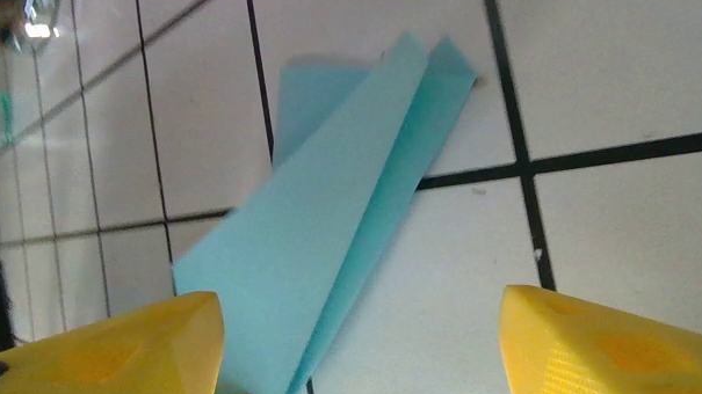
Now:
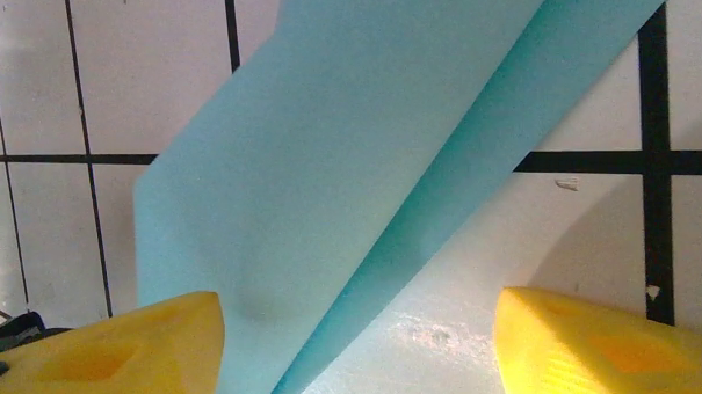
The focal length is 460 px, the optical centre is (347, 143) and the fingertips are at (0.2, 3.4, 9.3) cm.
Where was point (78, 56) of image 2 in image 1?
[158, 145]
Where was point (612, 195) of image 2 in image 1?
[505, 193]
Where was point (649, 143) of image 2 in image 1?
[521, 155]
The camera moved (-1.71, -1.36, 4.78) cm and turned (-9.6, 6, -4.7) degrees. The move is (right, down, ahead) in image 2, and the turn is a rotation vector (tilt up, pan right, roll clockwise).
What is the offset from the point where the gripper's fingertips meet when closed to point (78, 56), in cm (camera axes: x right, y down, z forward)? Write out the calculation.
In image 1: (158, 145)
Lens distortion: small
Corrected for the turn = (158, 145) rotated by (9.6, -6, 4.7) degrees = (99, 47)
Disparity in x = 99 - 78 = 21 px
Pixels from centre = 99 - 347 = -248 px
Depth = (focal length × move right - pixels from centre × move ahead) / disparity = (460 × (-1.71) - (-248) × 4.78) / 21 = (-786.6 - (-1185.44)) / 21 = 398.84 / 21 = 19.0 cm
Right of the camera ≈ -11.3 cm
Down from the camera ≈ -3.7 cm
Offset = (right, down, depth) - fingertips = (-11.3, -3.7, 19.0) - (0.2, 3.4, 9.3) = (-11.5, -7.1, 9.7) cm
Is that point where the fingertips would close? no
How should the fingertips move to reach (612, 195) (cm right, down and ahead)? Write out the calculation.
In image 1: (505, 193)
Lens distortion: small
Corrected for the turn = (505, 193) rotated by (9.6, -6, 4.7) degrees = (451, 126)
Disparity in x = 451 - 612 = -161 px
Pixels from centre = 451 - 347 = 104 px
Depth = (focal length × move right - pixels from centre × move ahead) / disparity = (460 × (-1.71) - 104 × 4.78) / (-161) = (-786.6 - 497.12) / (-161) = -1283.72 / (-161) = 8.0 cm
Right of the camera = (x - centre x) × depth / focal length = (612 - 347) × 8.0 / 460 = 4.6 cm
Down from the camera = (y - centre y) × depth / focal length = (195 - 143) × 8.0 / 460 = 0.9 cm
Offset = (right, down, depth) - fingertips = (4.6, 0.9, 8.0) - (0.2, 3.4, 9.3) = (4.4, -2.5, -1.3) cm
Is that point where the fingertips would close? no
